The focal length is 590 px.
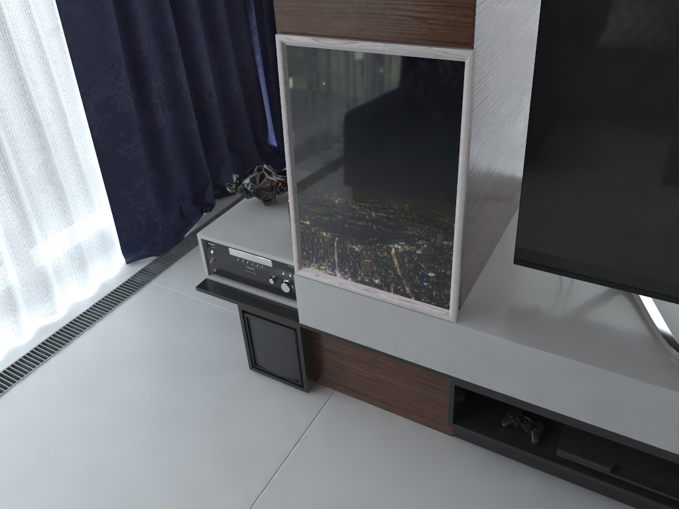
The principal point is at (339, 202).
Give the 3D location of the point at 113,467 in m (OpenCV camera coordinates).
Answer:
(-0.69, 0.81, 1.79)

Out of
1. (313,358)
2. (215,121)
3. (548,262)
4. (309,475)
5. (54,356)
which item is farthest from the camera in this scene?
(215,121)

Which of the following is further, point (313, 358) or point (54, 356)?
point (54, 356)

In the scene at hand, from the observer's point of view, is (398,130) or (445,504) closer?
(398,130)

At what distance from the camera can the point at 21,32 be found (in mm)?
2119

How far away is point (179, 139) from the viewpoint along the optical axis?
289cm

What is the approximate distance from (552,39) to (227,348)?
158 cm

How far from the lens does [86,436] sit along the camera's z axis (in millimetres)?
1897

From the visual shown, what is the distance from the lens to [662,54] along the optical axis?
3.88ft

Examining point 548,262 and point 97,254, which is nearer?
point 548,262

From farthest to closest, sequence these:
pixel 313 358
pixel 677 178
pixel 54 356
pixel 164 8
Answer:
1. pixel 164 8
2. pixel 54 356
3. pixel 313 358
4. pixel 677 178

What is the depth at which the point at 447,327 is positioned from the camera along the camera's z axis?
1.54m

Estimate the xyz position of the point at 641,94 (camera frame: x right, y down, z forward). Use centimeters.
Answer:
(64, -23, 124)

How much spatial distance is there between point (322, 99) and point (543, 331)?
0.80 meters

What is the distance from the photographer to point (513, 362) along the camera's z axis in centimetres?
148

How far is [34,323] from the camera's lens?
2.41 meters

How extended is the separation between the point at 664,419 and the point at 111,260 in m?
2.24

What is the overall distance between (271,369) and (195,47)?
5.21 feet

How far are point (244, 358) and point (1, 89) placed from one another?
1304mm

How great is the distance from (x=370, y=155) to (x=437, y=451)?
3.13 ft

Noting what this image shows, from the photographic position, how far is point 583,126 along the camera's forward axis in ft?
4.35

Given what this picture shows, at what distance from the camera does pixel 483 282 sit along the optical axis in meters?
1.66

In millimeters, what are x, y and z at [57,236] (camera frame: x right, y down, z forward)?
(-1155, 139, 2397)
